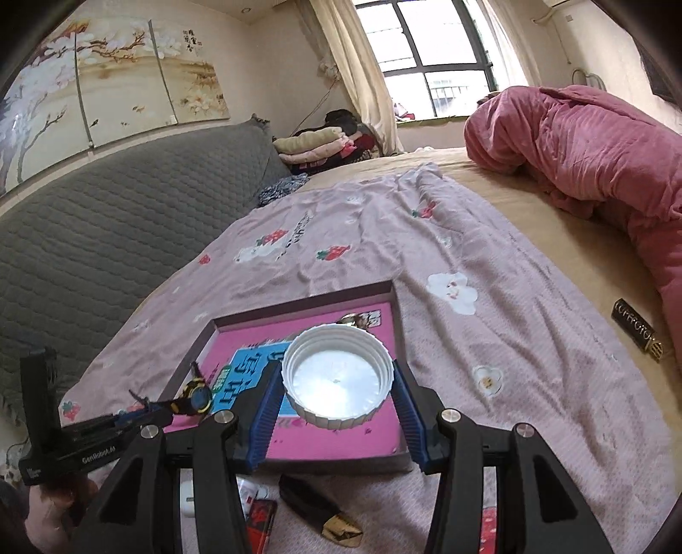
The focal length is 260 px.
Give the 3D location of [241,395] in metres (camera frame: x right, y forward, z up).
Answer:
(-0.037, 0.089, -0.036)

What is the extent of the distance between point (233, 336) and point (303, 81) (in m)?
2.871

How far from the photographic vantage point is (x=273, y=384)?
9.9 cm

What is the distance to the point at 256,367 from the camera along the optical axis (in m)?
0.312

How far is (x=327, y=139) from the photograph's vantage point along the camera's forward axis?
1629 mm

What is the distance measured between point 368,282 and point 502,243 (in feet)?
0.774

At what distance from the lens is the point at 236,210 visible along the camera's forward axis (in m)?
1.196

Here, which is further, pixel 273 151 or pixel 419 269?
pixel 273 151

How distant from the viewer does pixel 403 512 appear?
13.2 cm

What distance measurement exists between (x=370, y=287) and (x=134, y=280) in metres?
0.780

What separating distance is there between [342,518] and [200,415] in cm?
20.9

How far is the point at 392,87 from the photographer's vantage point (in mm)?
2454

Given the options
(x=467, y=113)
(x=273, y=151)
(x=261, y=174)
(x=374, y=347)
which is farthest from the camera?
(x=467, y=113)

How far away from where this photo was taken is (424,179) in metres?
0.648

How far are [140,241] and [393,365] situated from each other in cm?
95.0

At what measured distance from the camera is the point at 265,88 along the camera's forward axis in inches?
77.60

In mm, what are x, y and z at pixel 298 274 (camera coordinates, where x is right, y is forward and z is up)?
(-77, 495, 45)

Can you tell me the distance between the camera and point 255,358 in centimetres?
32.8

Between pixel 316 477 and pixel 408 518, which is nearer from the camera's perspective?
pixel 408 518

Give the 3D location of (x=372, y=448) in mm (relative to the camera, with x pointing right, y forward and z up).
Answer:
(27, 184, -120)

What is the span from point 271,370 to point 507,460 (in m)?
0.098

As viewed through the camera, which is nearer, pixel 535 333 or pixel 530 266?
pixel 535 333

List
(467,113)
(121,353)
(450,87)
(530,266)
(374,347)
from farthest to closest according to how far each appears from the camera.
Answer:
(450,87) > (467,113) > (121,353) > (530,266) > (374,347)
